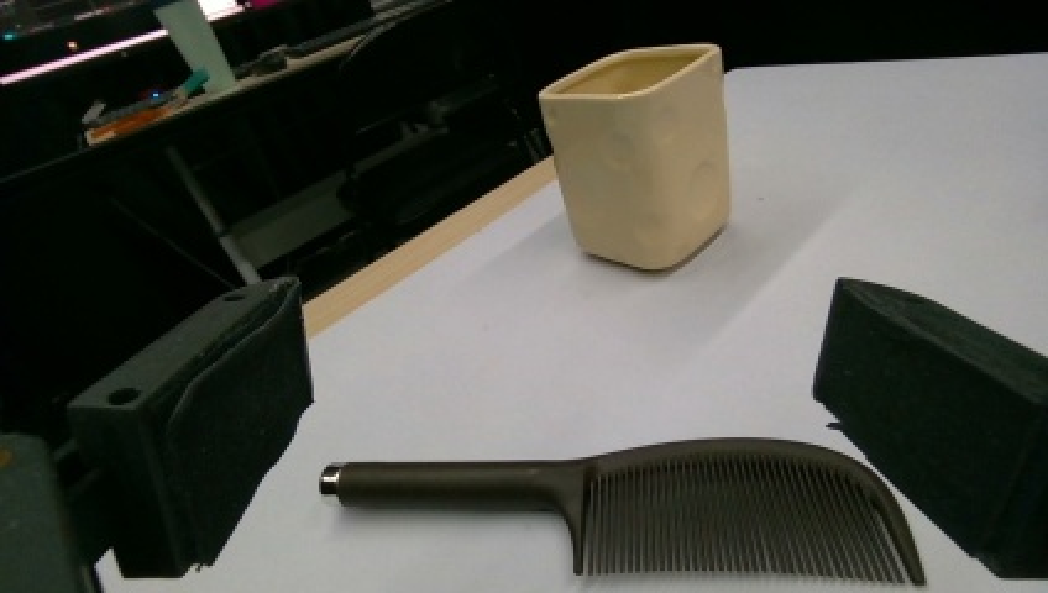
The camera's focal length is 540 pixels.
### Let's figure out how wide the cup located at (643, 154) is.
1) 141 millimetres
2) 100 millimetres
2) 100 millimetres

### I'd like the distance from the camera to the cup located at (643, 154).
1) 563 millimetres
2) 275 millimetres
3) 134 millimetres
2) 275 millimetres

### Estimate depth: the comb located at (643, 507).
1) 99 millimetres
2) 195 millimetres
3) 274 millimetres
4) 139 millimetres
2) 195 millimetres

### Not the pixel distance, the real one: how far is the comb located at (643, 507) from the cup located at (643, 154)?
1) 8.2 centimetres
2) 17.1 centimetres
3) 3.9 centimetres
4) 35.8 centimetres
2) 17.1 centimetres

